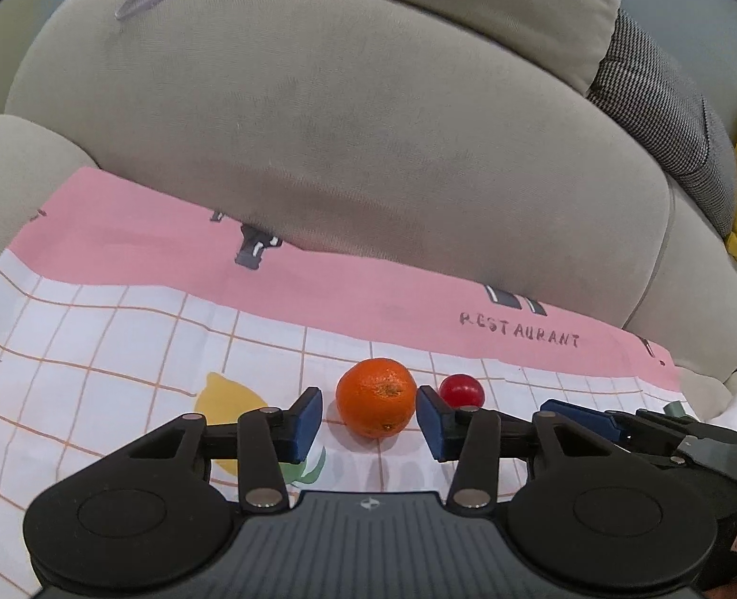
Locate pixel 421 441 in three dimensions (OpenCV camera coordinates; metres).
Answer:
(0.034, 0.089, 0.209)

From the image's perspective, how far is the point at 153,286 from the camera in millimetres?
214

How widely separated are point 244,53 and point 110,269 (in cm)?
23.0

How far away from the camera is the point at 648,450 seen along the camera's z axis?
0.127 m

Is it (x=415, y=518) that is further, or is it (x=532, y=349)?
(x=532, y=349)

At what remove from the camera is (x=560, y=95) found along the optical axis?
12.93 inches

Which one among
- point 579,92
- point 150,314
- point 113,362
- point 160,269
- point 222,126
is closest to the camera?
point 113,362

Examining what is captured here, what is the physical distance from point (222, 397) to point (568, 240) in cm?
40.3

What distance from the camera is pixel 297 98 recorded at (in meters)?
0.287

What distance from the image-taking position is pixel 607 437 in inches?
5.70

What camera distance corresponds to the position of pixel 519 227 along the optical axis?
36.5 cm

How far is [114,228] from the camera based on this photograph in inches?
9.67

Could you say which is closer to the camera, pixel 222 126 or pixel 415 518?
pixel 415 518

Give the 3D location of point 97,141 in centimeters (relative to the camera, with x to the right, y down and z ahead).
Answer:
(-29.2, -17.4, 27.1)

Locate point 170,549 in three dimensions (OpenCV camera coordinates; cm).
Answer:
(-3.2, 4.0, 4.0)

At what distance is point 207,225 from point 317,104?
15.1 centimetres

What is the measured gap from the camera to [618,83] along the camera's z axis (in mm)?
349

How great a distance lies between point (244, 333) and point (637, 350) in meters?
0.515

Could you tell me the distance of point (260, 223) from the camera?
1.096 feet

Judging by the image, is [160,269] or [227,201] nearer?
[160,269]

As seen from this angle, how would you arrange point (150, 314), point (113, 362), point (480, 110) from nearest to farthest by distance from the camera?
point (113, 362), point (150, 314), point (480, 110)

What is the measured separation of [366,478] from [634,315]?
52.0 cm

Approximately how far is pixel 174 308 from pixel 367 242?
0.201 m
